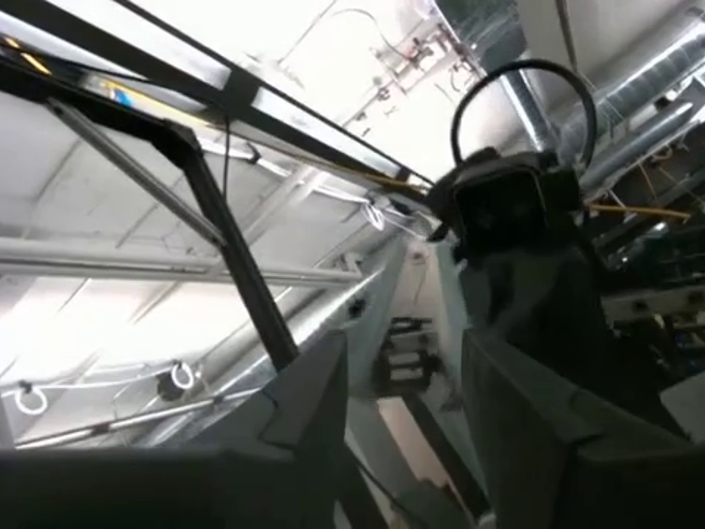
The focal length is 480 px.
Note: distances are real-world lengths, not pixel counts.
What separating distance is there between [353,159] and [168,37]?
1027 millimetres

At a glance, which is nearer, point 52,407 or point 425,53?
point 425,53

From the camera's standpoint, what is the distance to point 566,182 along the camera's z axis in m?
0.230

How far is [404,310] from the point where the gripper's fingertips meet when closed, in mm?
37

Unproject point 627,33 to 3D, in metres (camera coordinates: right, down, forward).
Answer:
(2.291, -1.921, 3.880)

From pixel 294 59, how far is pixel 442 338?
8.299 feet

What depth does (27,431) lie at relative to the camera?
3.789 metres

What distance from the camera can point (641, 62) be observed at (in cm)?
407.9

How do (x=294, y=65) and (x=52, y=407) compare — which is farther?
(x=52, y=407)

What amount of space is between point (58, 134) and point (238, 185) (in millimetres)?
1137

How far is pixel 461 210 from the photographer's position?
0.252 meters

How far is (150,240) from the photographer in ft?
9.991

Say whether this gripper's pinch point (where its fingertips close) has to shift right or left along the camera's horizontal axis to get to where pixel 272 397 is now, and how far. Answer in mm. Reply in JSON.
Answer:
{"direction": "left", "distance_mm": 25}

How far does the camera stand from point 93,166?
2.367 meters

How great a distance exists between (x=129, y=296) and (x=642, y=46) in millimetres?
4688

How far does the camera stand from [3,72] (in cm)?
58.6

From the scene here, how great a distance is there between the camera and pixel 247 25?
2.131 metres

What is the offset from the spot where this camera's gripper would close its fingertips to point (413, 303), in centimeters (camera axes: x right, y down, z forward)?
(0.6, -0.7, 3.7)

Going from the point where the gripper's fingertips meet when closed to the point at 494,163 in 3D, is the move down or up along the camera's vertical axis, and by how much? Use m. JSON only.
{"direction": "up", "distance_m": 0.073}

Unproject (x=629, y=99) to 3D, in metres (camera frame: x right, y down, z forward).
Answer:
(2.512, -1.496, 4.232)

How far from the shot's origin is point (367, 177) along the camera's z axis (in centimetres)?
223.1

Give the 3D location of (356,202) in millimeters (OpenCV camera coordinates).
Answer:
(35, -524, 4019)

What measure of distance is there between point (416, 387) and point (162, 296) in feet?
12.363

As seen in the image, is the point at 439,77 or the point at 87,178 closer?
the point at 87,178

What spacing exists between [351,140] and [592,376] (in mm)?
1996

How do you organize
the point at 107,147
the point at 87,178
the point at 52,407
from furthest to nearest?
the point at 52,407 → the point at 87,178 → the point at 107,147

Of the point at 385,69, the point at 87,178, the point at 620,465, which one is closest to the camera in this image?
the point at 620,465
